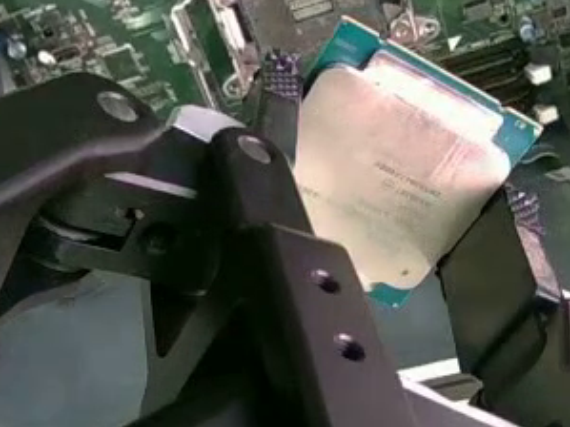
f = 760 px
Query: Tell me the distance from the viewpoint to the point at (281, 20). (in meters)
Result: The camera is 0.334 meters from the point at (281, 20).
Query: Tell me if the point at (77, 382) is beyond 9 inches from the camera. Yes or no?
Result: Yes
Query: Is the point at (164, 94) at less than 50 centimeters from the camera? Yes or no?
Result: Yes
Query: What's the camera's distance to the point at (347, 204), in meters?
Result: About 0.149 meters.
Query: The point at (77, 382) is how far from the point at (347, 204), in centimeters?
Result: About 20.2 centimeters apart.
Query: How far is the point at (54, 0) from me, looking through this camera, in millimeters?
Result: I'd estimate 340 millimeters.
